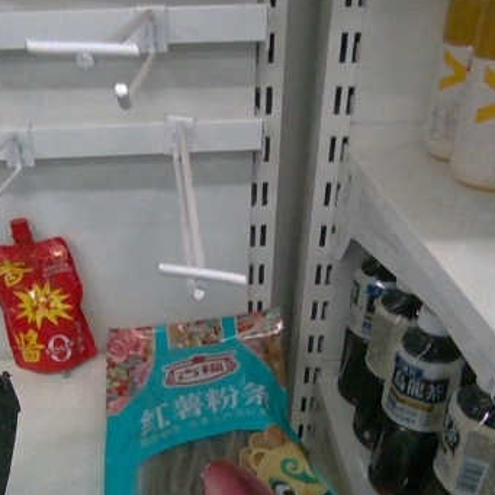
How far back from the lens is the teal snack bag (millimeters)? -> approx. 464 mm
